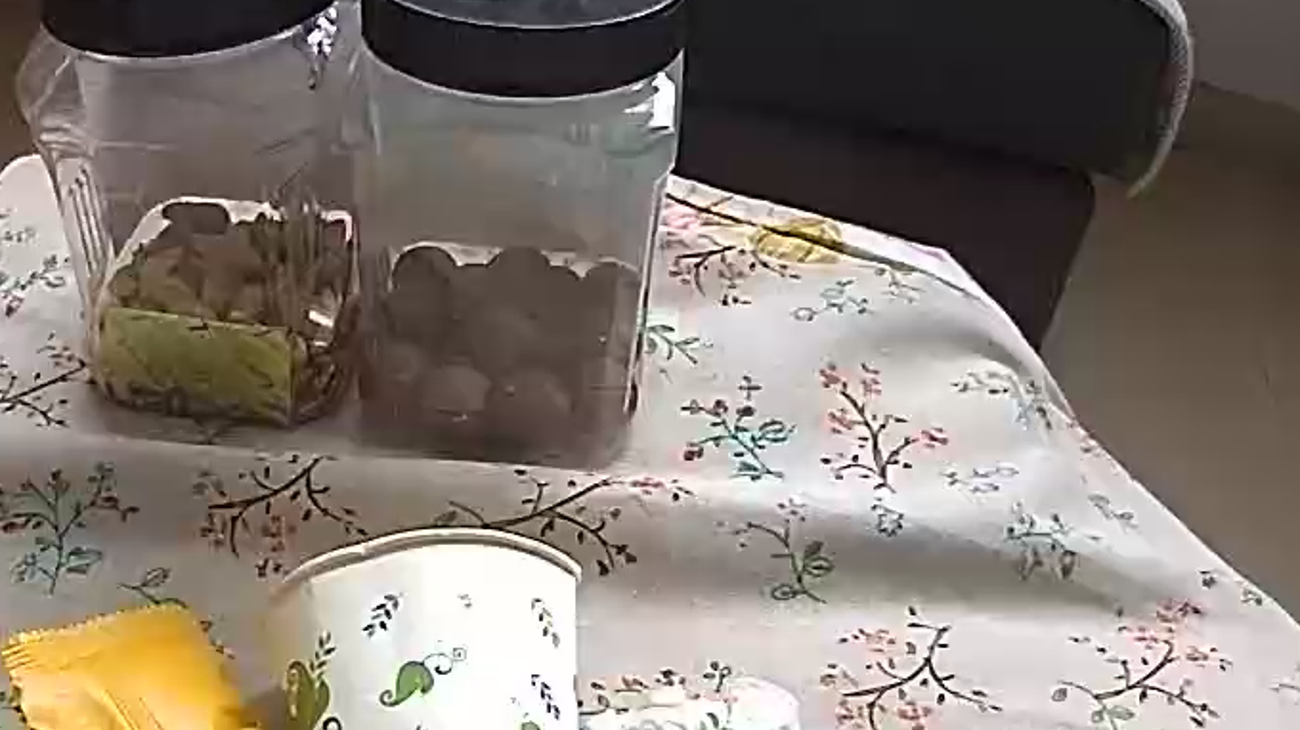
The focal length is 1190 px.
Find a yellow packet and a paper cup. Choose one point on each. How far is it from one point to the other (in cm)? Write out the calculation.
Yellow packet: at (123, 700), depth ≈ 27.1 cm
Paper cup: at (421, 656), depth ≈ 27.6 cm
Gap in the image plane ≈ 7.4 cm
Depth gap = 27.6 - 27.1 = 0.5 cm
Distance = √(gap in the image plane² + depth gap²) = √(7.4² + 0.5²) = 7.4 cm
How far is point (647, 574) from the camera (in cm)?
35.9
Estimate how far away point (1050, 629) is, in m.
0.362
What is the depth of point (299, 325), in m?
0.372
